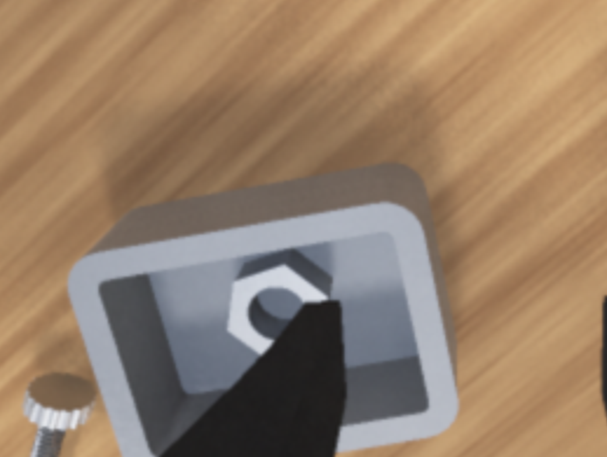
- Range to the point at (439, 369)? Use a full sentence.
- In camera coordinates, the point at (439, 369) has a depth of 9.3 inches.
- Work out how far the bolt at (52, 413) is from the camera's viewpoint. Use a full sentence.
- From where the picture was taken, the bolt at (52, 413) is about 10.8 inches away.
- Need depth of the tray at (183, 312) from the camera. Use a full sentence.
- The depth of the tray at (183, 312) is 10.9 inches.
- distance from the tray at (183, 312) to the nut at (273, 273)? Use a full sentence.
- From the tray at (183, 312) to the nut at (273, 273) it is 1.5 inches.
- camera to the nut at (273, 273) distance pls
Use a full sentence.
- The camera sees the nut at (273, 273) at a depth of 10.0 inches.
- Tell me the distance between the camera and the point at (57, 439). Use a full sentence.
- In this image, the depth of the point at (57, 439) is roughly 11.3 inches.
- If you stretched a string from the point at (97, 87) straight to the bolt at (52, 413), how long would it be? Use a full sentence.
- The real-world distance between the point at (97, 87) and the bolt at (52, 413) is approximately 3.6 inches.
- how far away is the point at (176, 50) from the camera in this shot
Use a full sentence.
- The depth at the point at (176, 50) is 9.9 inches.
